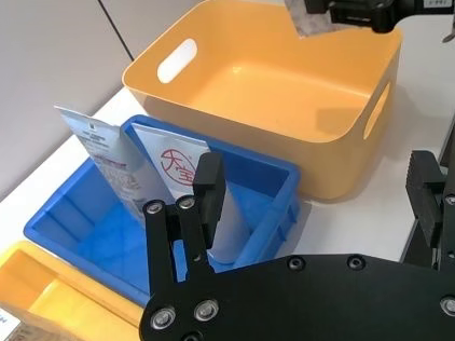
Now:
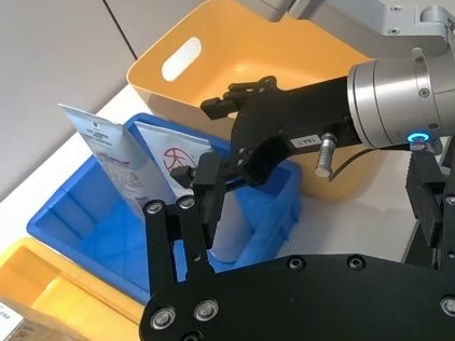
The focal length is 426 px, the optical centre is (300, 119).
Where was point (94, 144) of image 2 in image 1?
[91, 146]
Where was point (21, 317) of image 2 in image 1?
[18, 321]
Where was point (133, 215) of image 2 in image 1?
[130, 217]
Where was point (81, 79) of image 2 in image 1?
[77, 81]
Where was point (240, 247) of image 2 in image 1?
[239, 248]
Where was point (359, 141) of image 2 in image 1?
moved
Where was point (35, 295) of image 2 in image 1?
[32, 298]
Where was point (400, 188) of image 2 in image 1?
[400, 188]
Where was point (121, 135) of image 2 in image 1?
[118, 137]
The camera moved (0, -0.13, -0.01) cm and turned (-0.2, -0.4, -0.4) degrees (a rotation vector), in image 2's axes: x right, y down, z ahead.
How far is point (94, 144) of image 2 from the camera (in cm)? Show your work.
In image 1: (91, 146)
Lens distortion: small
Corrected for the turn = (91, 146) rotated by (0.2, 0.4, 0.4) degrees = (95, 143)
Shift in x = 95 − 94 = 1 px, too small to triangulate
Depth ≈ 35.7 cm
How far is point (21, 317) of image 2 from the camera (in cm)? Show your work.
In image 1: (18, 321)
Lens distortion: too large to triangulate
Depth ≈ 32.3 cm
